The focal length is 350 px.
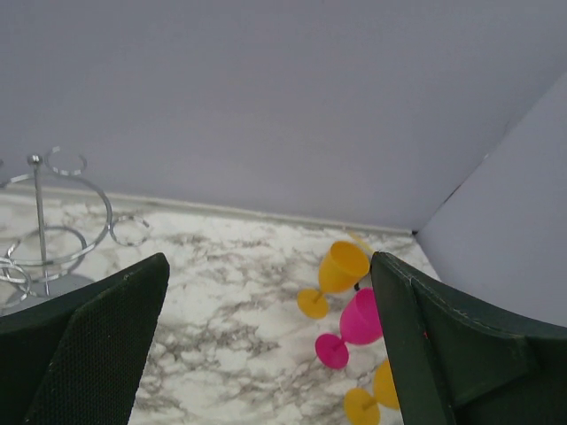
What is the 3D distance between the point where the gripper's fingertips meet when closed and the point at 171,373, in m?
0.494

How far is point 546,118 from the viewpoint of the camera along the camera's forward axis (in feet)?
2.714

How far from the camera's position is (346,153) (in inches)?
32.97

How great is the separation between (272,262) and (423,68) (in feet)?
1.724

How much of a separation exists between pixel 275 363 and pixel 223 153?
0.440 meters

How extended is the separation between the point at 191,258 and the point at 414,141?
0.597 m

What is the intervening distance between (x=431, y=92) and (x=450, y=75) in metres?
0.048

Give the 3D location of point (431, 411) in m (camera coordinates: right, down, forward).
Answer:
(0.039, 0.052, 0.092)

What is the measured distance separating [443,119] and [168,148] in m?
0.637

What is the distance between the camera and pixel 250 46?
60.5 centimetres

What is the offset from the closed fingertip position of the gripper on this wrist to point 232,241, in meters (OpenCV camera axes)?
(-0.117, 0.037, 0.648)

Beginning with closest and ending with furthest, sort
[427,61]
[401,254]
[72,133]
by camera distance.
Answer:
[72,133] → [427,61] → [401,254]

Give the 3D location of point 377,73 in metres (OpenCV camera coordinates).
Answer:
(0.184, -0.291, 0.697)

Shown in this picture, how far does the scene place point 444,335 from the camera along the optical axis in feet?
0.275

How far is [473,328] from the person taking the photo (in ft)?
0.233

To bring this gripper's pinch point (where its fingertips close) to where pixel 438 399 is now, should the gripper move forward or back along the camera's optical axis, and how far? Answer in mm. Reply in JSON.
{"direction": "back", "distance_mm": 61}

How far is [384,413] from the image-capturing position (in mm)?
644

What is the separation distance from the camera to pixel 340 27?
0.615 metres

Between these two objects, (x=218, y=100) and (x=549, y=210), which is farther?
(x=549, y=210)

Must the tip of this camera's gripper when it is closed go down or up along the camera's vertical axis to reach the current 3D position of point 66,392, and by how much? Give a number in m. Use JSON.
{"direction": "down", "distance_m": 0.022}

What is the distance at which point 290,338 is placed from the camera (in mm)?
677

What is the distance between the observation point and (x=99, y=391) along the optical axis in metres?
0.093

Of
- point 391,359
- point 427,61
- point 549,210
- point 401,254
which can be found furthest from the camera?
point 401,254

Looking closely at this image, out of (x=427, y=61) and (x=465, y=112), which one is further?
(x=465, y=112)

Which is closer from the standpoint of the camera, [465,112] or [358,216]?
[465,112]

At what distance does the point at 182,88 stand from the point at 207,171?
199 millimetres

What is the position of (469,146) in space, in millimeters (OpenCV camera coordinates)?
(485, -188, 918)
